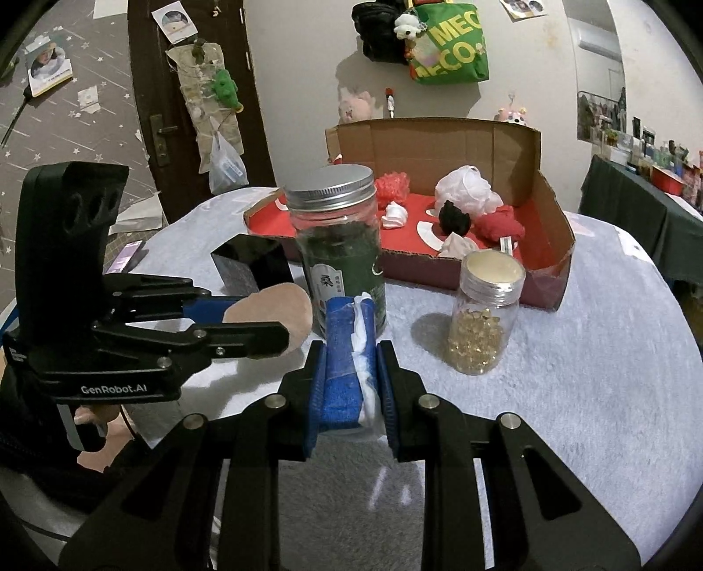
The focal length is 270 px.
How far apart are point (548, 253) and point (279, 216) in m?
0.346

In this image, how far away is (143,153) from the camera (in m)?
0.815

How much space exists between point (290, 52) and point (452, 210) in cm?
151.5

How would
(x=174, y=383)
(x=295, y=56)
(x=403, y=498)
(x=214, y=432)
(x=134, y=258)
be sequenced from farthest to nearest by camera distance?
(x=295, y=56), (x=134, y=258), (x=403, y=498), (x=174, y=383), (x=214, y=432)

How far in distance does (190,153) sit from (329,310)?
1384 millimetres

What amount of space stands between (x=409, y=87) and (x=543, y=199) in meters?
1.102

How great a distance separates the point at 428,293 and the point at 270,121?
5.472 ft

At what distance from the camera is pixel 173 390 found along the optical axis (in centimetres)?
8.9

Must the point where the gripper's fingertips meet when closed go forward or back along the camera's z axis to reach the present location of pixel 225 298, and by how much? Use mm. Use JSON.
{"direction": "forward", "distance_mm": 27}

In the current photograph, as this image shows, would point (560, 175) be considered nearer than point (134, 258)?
No

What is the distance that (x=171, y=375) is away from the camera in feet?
0.286

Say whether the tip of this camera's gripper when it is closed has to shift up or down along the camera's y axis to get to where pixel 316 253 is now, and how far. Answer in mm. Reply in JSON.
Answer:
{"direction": "up", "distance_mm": 53}

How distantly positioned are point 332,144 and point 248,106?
1.310 meters

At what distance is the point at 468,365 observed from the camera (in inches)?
6.59

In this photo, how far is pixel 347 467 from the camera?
0.428 ft

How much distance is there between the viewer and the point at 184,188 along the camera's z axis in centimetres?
109.9

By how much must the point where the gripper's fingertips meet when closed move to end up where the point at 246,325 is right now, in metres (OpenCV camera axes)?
(-0.054, -0.013, 0.002)

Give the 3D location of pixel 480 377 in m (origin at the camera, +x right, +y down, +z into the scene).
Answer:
(0.091, 0.068, 0.165)

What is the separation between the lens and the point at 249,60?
1179 millimetres

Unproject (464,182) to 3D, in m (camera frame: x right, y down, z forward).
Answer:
(0.153, -0.130, 0.319)

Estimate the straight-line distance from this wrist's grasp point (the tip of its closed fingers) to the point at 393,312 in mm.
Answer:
110

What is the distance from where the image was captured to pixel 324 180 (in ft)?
0.498

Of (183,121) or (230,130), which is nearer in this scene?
(183,121)

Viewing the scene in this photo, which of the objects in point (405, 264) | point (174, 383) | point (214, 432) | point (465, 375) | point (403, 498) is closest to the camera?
point (214, 432)

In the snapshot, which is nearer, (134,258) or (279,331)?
(279,331)

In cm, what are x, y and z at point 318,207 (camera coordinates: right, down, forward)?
(-1.7, -4.0, 14.4)

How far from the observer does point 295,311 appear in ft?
0.493
